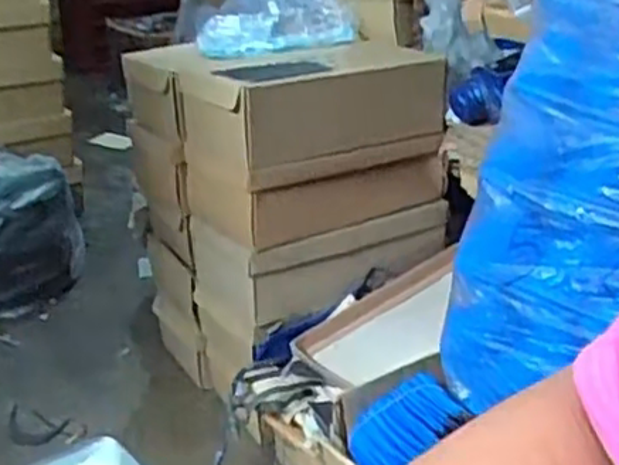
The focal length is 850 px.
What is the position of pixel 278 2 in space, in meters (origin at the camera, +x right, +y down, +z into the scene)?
(-0.052, -0.381, 1.415)

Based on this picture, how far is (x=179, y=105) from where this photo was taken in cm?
112.2

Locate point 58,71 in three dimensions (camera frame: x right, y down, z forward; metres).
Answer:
(-0.531, -0.341, 1.810)

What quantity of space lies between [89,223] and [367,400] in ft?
3.586

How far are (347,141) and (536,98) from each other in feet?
1.102

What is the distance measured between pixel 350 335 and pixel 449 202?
25.9 cm

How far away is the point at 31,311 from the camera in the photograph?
155.9 centimetres

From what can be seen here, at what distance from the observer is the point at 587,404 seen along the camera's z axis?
0.287m

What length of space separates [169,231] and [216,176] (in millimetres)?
204

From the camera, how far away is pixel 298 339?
108.7 centimetres

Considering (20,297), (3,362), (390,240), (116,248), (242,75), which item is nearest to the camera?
(242,75)

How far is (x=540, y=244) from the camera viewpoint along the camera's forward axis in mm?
789

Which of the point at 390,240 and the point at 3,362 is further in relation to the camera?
the point at 3,362

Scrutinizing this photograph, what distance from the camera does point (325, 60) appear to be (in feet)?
3.833

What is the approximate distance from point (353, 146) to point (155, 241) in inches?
17.11

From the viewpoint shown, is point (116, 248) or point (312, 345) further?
point (116, 248)

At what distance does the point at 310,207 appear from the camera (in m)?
1.081

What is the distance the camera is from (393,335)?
114.8 cm

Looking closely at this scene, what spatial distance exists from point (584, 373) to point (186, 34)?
8.139 feet

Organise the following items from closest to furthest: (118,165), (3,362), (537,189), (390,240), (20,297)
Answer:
(537,189) → (390,240) → (3,362) → (20,297) → (118,165)

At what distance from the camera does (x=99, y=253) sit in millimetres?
1755

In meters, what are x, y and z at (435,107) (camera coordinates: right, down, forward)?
(0.170, -0.169, 1.153)

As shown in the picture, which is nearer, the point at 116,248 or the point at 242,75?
the point at 242,75
